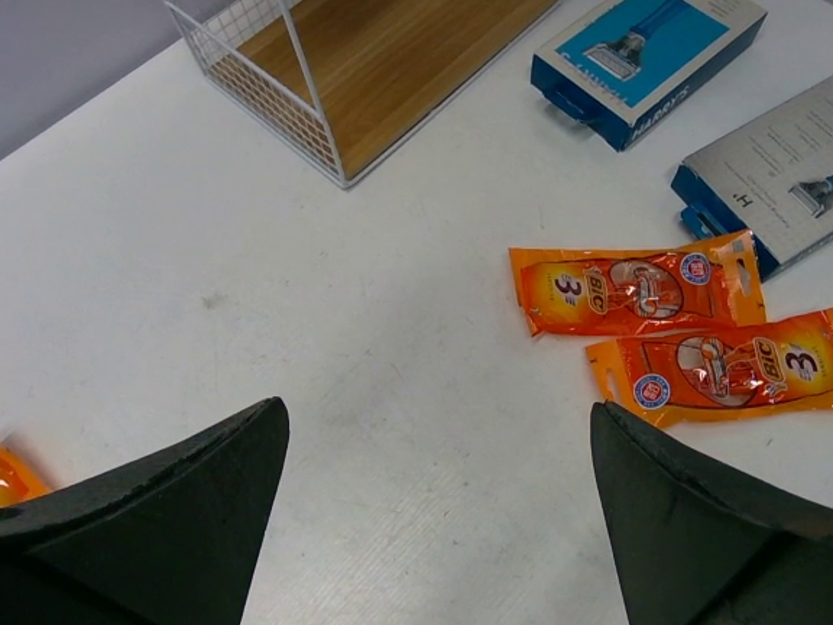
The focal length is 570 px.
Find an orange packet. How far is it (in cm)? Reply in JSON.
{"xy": [796, 363], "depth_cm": 39.6}
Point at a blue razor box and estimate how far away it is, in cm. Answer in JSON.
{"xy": [647, 48], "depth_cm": 49.4}
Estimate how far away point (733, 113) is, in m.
0.51
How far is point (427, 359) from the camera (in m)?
0.43
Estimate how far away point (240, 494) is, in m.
0.12
